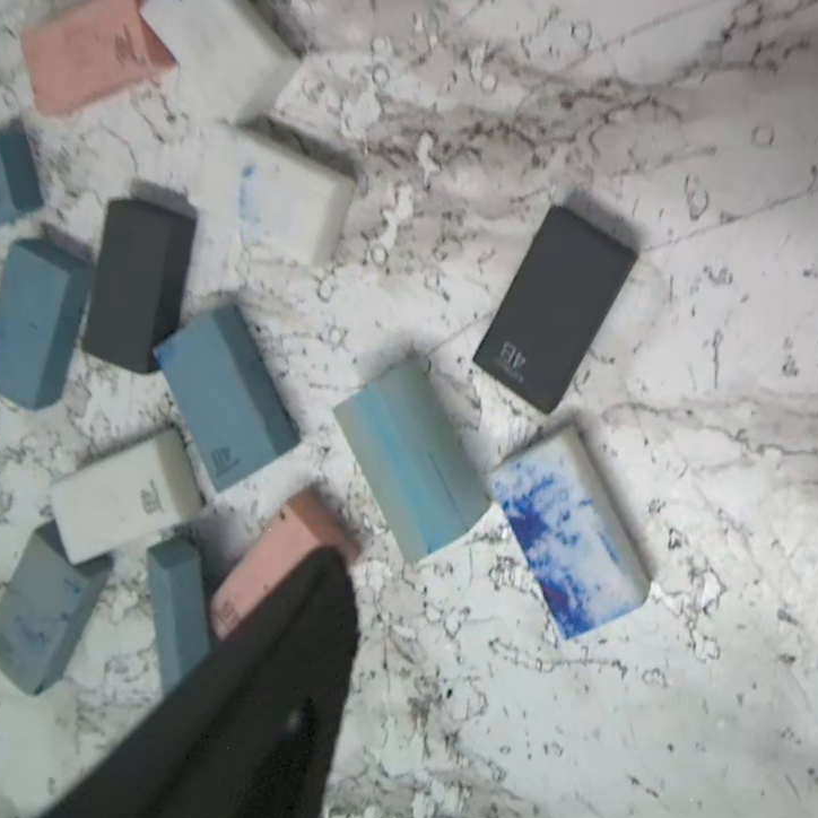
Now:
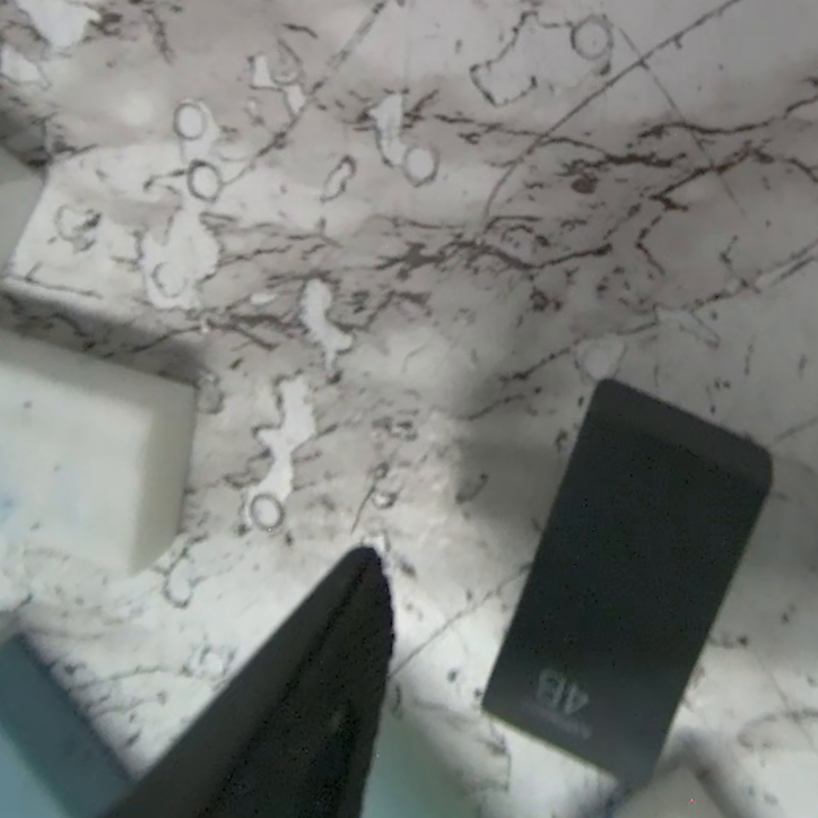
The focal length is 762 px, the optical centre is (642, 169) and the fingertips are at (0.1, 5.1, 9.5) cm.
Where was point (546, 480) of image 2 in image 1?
[522, 251]
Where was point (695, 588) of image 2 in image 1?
[590, 304]
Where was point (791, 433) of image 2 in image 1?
[651, 249]
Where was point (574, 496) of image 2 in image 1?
[534, 250]
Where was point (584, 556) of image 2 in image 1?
[534, 285]
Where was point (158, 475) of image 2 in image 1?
[332, 220]
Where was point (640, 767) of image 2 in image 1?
[544, 407]
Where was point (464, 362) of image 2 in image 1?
[494, 188]
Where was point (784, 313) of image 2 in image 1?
[656, 185]
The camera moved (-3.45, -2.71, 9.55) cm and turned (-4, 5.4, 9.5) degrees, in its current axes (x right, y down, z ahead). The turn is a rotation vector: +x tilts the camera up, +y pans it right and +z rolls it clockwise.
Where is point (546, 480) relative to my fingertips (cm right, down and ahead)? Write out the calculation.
Same point in image 1: (522, 251)
Lens distortion: small
Corrected for the turn = (522, 251) rotated by (4, -5.4, -9.5) degrees = (459, 224)
Parallax in y = 224 − 480 = -256 px
Pixels from centre = 224 − 169 = 55 px
Depth = (focal length × move down − pixels from centre × move ahead) / parallax = (762 × (-2.71) − 55 × 9.55) / (-256) = (-2065.02 − 525.25) / (-256) = -2590.27 / (-256) = 10.1 cm
Right of the camera ≈ -1.3 cm
Down from the camera ≈ 3.9 cm
Offset = (right, down, depth) − fingertips = (-1.3, 3.9, 10.1) − (0.1, 5.1, 9.5) = (-1.4, -1.2, 0.6) cm
Between the fingers? maybe
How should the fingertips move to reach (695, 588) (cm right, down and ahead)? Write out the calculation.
Same point in image 1: (590, 304)
Lens distortion: small
Corrected for the turn = (590, 304) rotated by (4, -5.4, -9.5) degrees = (537, 264)
Parallax in y = 264 − 588 = -324 px
Pixels from centre = 264 − 169 = 95 px
Depth = (focal length × move down − pixels from centre × move ahead) / parallax = (762 × (-2.71) − 95 × 9.55) / (-324) = (-2065.02 − 907.25) / (-324) = -2972.27 / (-324) = 9.2 cm
Right of the camera ≈ 0.6 cm
Down from the camera ≈ 4.7 cm
Offset = (right, down, depth) − fingertips = (0.6, 4.7, 9.2) − (0.1, 5.1, 9.5) = (0.5, -0.4, -0.3) cm
Between the fingers? yes
